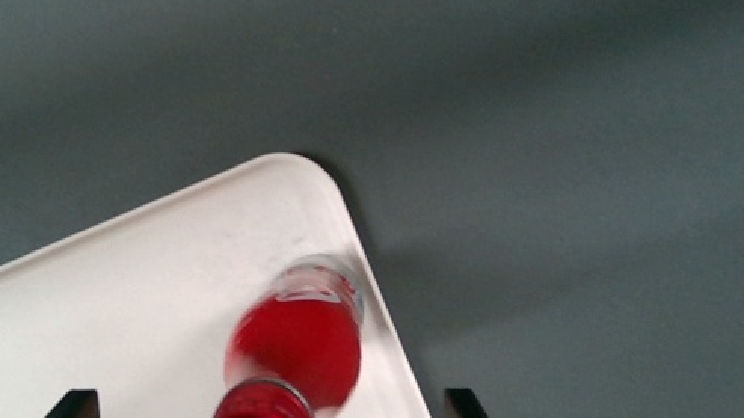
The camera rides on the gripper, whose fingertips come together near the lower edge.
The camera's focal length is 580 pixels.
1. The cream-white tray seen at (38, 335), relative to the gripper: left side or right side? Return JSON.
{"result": "left"}
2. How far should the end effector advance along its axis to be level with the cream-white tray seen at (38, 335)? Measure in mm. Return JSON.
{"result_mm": 174}
